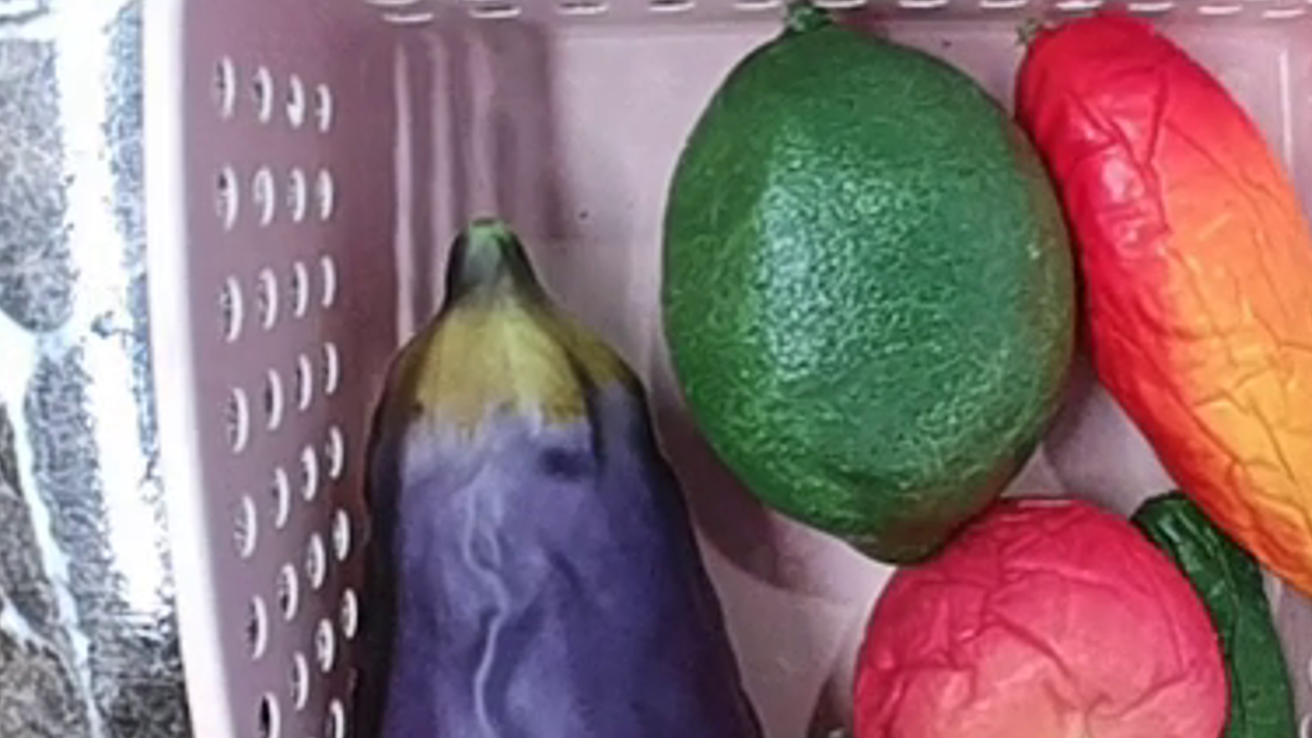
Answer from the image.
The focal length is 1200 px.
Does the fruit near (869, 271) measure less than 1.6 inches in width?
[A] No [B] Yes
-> [A] No
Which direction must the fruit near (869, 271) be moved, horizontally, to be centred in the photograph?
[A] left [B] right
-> [A] left
